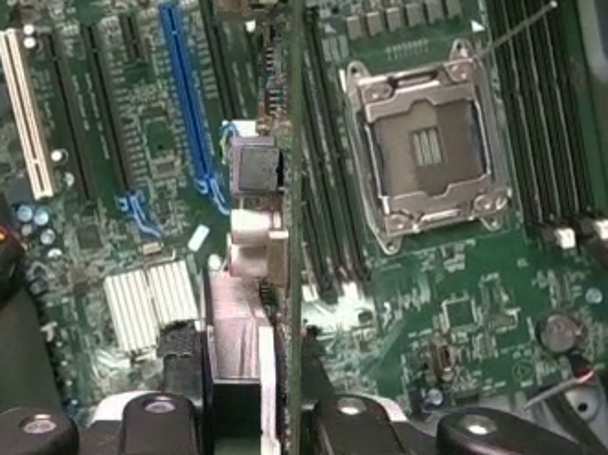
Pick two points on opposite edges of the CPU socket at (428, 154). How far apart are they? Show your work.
Physical size: about 8.4 cm
Edge pixels: (412, 70), (443, 227)
Apparent size = sqrt((443 - 412)^2 + (227 - 70)^2) = 160 px
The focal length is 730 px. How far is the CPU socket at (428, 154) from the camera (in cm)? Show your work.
Depth = focal length * physical size / apparent size = 730 * 8.4 / 160 = 38.3 cm
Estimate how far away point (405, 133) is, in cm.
37.5
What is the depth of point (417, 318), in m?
0.386
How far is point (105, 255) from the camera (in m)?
0.379
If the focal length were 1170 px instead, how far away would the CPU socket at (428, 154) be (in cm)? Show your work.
Depth = focal length * physical size / apparent size = 1170 * 8.4 / 160 = 61.4 cm
